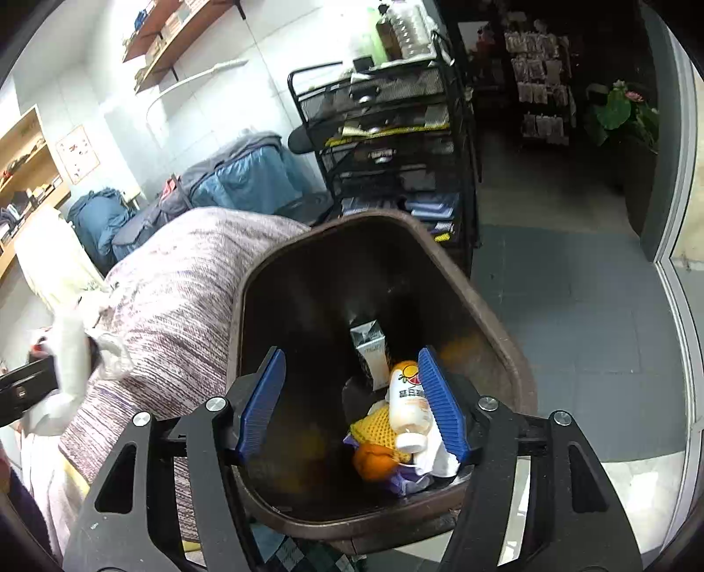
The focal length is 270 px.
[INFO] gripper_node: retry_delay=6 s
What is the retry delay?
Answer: 6 s
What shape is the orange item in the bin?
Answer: It is roughly round.
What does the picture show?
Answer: A black gripper with blue finger pads is held over a dark bin containing a bottle, a small carton and other items, in a room with shelves and a glass door.
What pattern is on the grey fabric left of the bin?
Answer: Fine, streaky lines
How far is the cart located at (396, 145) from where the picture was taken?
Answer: 53.3 centimeters
